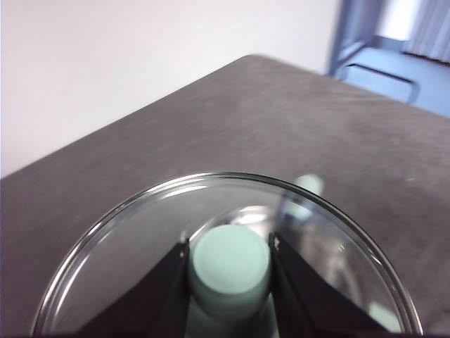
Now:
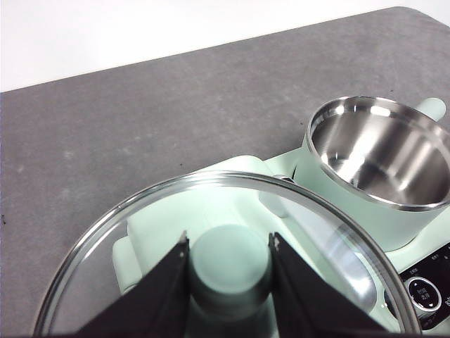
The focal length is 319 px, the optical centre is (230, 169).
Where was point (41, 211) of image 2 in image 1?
out of view
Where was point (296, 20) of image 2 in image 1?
[151, 95]
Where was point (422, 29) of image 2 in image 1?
[275, 74]
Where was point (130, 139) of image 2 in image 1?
out of view
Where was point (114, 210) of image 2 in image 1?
moved
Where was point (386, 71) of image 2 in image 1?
[255, 129]
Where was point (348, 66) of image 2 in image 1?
[218, 133]
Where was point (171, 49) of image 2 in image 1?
[2, 171]
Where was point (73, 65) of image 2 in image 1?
out of view
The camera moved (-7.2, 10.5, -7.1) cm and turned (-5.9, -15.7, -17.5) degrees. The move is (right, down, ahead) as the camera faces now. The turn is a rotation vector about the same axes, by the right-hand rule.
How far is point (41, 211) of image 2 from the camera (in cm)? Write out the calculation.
Same point in image 1: out of view, so can't triangulate
Estimated depth ≈ 40.9 cm
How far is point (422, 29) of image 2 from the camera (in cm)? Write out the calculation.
Same point in image 1: (275, 74)
Lens distortion: small
Without the rotation = (275, 74) rotated by (5.9, 15.7, 17.5) degrees = (409, 61)
Shift in y = 61 − 29 = 32 px
Pixels from centre = 61 − 169 = -108 px
Depth = (focal length × move down − pixels from centre × move ahead) ÷ shift = (319 × 10.5 − (-108) × (-7.1)) ÷ 32 = (3349.5 − 766.8) ÷ 32 = 2582.7 ÷ 32 = 80.7 cm
